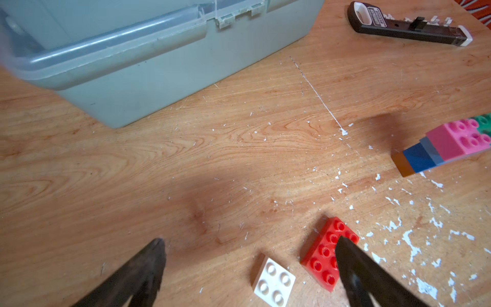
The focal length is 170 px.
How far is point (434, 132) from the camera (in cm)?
18.0
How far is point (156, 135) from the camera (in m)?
0.25
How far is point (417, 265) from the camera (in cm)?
20.4
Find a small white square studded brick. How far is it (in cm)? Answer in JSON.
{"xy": [273, 284], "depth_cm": 17.0}
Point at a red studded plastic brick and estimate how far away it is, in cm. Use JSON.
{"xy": [319, 262], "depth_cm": 17.8}
